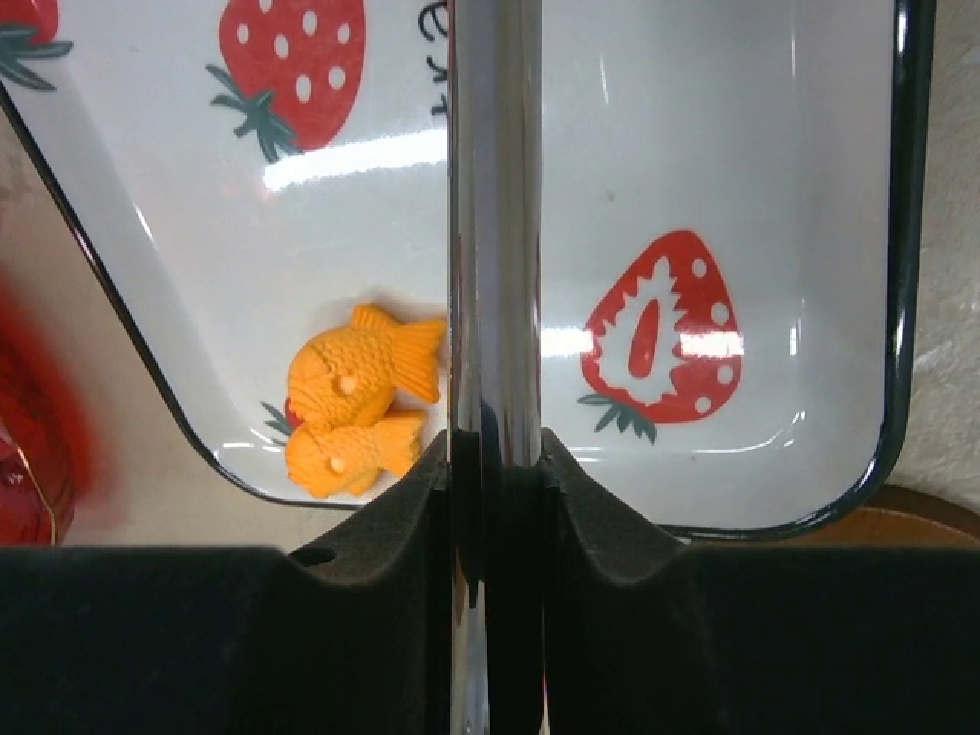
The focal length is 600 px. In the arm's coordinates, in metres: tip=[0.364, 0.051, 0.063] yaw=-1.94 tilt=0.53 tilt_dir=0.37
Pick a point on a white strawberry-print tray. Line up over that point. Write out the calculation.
White strawberry-print tray: at (239, 153)
Going straight down, the gripper lands at: (553, 355)
Error right in the image ≈ -0.107 m
Error up in the image ≈ 0.056 m
Image right, in the arm's axes = (cos(yaw), sin(yaw)) = (cos(-1.94), sin(-1.94)) = (-0.361, -0.933)
Image up, in the arm's axes = (-sin(yaw), cos(yaw)) = (0.933, -0.361)
Move = error right × image right + error up × image up = -0.107 × (-0.361, -0.933) + 0.056 × (0.933, -0.361) = (0.091, 0.080) m
Target = tip + move = (0.364, 0.051) + (0.091, 0.080) = (0.455, 0.131) m
Length of the move = √(0.091² + 0.080²) = 0.121 m
Lined up before moving (within 0.02 m)? 0.121 ≥ 0.02, so no
